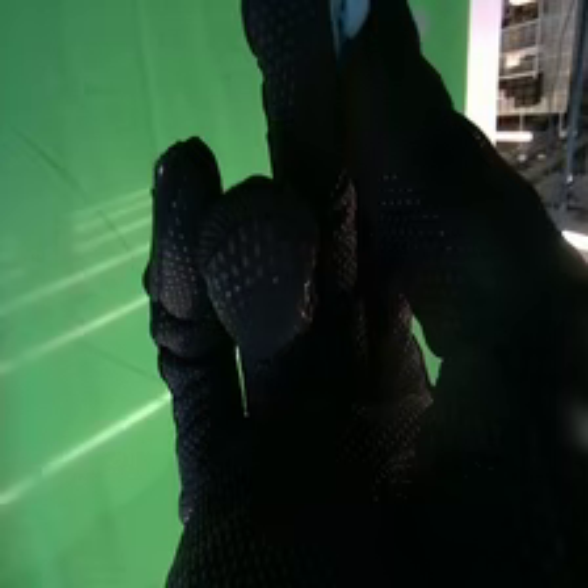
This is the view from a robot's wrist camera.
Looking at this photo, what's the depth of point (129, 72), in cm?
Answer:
The camera is separated from point (129, 72) by 63.8 cm.
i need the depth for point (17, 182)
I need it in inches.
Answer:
Point (17, 182) sits 22.3 in from the camera.
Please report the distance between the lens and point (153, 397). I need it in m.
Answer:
The camera is separated from point (153, 397) by 0.741 m.
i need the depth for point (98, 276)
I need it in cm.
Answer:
The estimated depth of point (98, 276) from the camera is 65.3 cm.
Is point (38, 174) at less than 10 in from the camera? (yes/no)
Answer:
No.
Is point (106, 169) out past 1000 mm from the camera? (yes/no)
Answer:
No.
